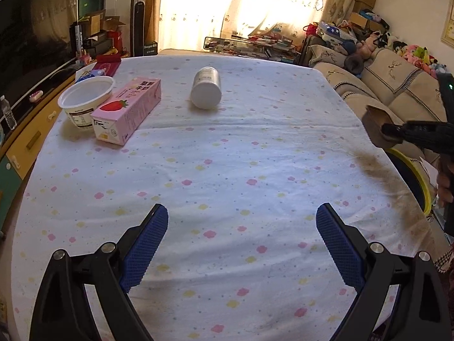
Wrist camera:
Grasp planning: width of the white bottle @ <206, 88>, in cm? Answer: Probably around 4.4 cm.
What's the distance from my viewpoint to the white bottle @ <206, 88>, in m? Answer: Roughly 0.271 m.
